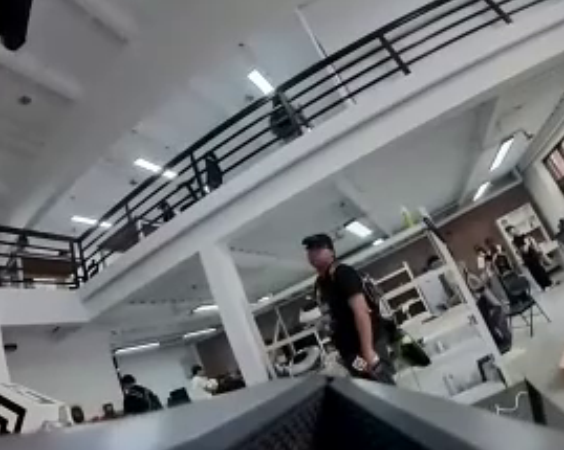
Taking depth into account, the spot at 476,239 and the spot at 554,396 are 548 centimeters apart.
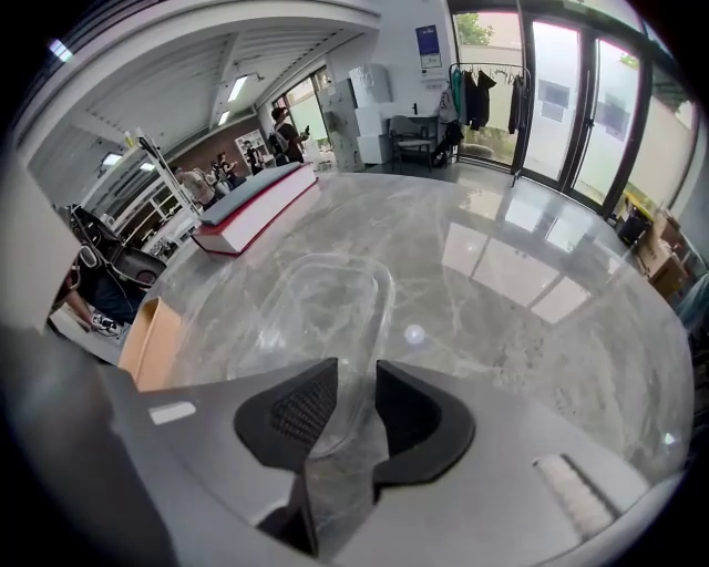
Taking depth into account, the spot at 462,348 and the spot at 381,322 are 6 centimeters apart.
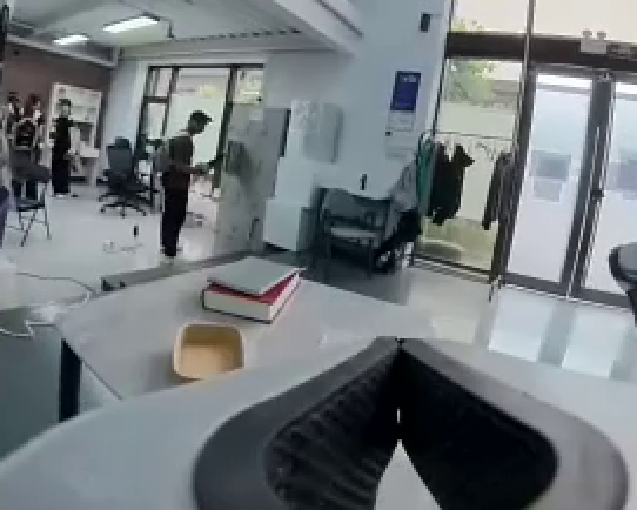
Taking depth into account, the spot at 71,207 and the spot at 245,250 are 298 centimeters apart.
